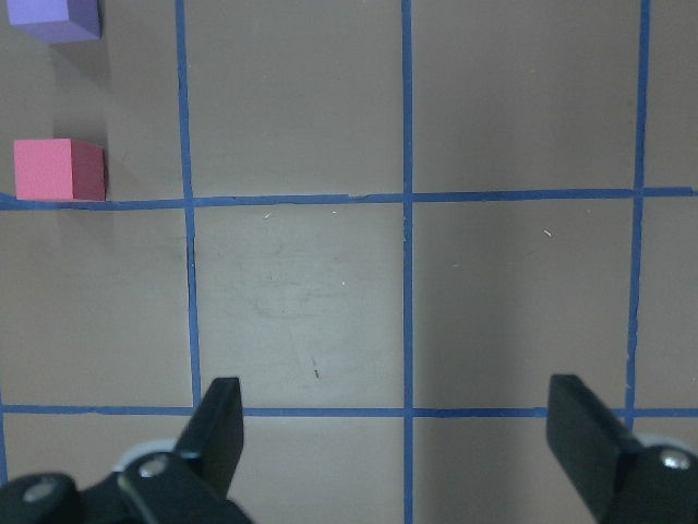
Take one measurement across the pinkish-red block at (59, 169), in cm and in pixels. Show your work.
Real size ~ 6.0 cm
Edges: (58, 138), (60, 200)
Apparent size = sqrt((60 - 58)**2 + (200 - 138)**2) = 62 px
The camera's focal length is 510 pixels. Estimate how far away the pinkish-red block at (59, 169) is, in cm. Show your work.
Depth = focal length * real size / apparent size = 510 * 6.0 / 62 = 49.4 cm
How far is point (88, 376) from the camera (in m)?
0.59
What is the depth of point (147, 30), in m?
0.55
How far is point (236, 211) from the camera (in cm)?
55.9
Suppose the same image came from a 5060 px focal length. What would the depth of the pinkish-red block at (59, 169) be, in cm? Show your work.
Depth = focal length * real size / apparent size = 5060 * 6.0 / 62 = 489.7 cm
